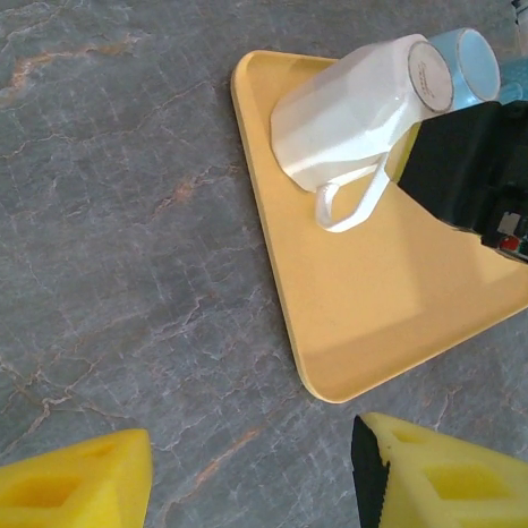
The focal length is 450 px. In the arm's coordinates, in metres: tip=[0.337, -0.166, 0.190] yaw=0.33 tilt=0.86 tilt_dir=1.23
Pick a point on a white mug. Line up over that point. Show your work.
White mug: at (337, 127)
Spot straight below the gripper: (59, 391)
Offset right in the picture ≈ 0.146 m
Offset up in the picture ≈ 0.163 m
Picture right, in the arm's axes = (cos(yaw), sin(yaw)) = (cos(0.33), sin(0.33)) = (0.946, 0.324)
Picture up, in the arm's axes = (-sin(yaw), cos(yaw)) = (-0.324, 0.946)
Move = offset right · picture right + offset up · picture up = 0.146 · (0.946, 0.324) + 0.163 · (-0.324, 0.946) = (0.085, 0.202) m
Goal = tip + move = (0.337, -0.166) + (0.085, 0.202) = (0.422, 0.036) m
Distance to move = √(0.085² + 0.202²) = 0.219 m
Lined up before moving (within 0.02 m)? 0.219 ≥ 0.02, so no
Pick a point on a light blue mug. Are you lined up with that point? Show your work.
Light blue mug: at (468, 53)
Spot straight below the gripper: (59, 391)
Offset right in the picture ≈ 0.237 m
Offset up in the picture ≈ 0.227 m
Picture right, in the arm's axes = (cos(yaw), sin(yaw)) = (cos(0.33), sin(0.33)) = (0.946, 0.324)
Picture up, in the arm's axes = (-sin(yaw), cos(yaw)) = (-0.324, 0.946)
Move = offset right · picture right + offset up · picture up = 0.237 · (0.946, 0.324) + 0.227 · (-0.324, 0.946) = (0.151, 0.292) m
Goal = tip + move = (0.337, -0.166) + (0.151, 0.292) = (0.488, 0.126) m
Distance to move = √(0.151² + 0.292²) = 0.329 m
Lined up (within 0.02 m)? 0.329 ≥ 0.02, so no
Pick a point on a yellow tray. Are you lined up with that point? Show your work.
Yellow tray: at (382, 295)
Spot straight below the gripper: (59, 391)
Offset right in the picture ≈ 0.258 m
Offset up in the picture ≈ 0.067 m
Picture right, in the arm's axes = (cos(yaw), sin(yaw)) = (cos(0.33), sin(0.33)) = (0.946, 0.324)
Picture up, in the arm's axes = (-sin(yaw), cos(yaw)) = (-0.324, 0.946)
Move = offset right · picture right + offset up · picture up = 0.258 · (0.946, 0.324) + 0.067 · (-0.324, 0.946) = (0.222, 0.147) m
Goal = tip + move = (0.337, -0.166) + (0.222, 0.147) = (0.559, -0.019) m
Distance to move = √(0.222² + 0.147²) = 0.266 m
Lined up (within 0.02 m)? 0.266 ≥ 0.02, so no
